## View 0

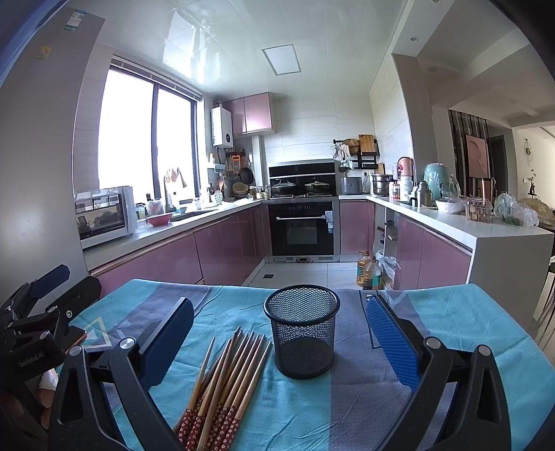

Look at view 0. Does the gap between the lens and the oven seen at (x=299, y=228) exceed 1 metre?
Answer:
yes
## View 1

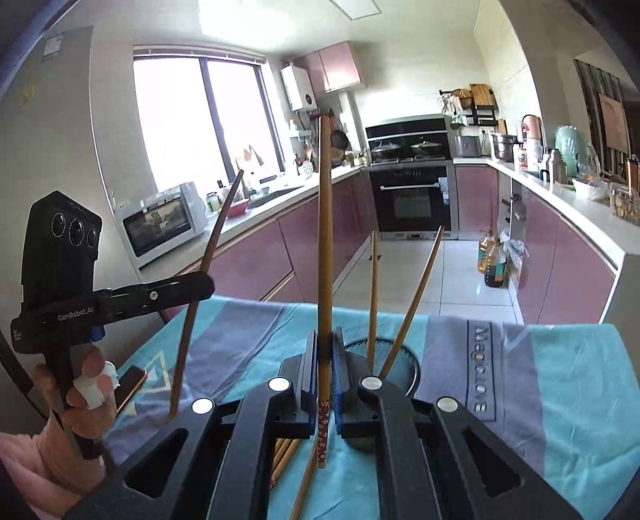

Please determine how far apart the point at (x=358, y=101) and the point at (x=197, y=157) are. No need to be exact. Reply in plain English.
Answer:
The distance from the point at (x=358, y=101) to the point at (x=197, y=157) is 1.9 metres.
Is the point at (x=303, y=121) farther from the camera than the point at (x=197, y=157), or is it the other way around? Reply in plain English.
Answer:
Between the point at (x=303, y=121) and the point at (x=197, y=157), the object deeper in the scene is the point at (x=303, y=121).
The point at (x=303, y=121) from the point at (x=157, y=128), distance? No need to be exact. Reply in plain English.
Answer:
The estimated distance from the point at (x=157, y=128) to the point at (x=303, y=121) is 1.6 metres.
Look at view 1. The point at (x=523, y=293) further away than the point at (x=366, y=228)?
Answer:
no
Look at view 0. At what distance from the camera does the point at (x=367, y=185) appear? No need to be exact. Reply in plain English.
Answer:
The distance from the camera to the point at (x=367, y=185) is 2.5 metres.
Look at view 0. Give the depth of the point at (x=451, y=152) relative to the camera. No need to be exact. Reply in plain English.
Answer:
The depth of the point at (x=451, y=152) is 2.1 metres.
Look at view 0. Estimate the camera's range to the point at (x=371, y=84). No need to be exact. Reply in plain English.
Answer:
Seen from the camera, the point at (x=371, y=84) lies at a depth of 2.0 metres.
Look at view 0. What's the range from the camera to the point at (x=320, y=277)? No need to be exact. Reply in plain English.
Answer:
The distance from the camera to the point at (x=320, y=277) comes out to 2.1 metres.
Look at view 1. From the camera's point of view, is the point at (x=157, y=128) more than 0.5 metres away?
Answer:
yes
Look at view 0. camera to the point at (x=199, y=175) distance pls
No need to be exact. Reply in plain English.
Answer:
The z-distance from the camera to the point at (x=199, y=175) is 2.3 metres.
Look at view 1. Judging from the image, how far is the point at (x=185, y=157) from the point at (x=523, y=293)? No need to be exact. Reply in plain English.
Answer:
As the crow flies, the point at (x=185, y=157) to the point at (x=523, y=293) is 2.2 metres.
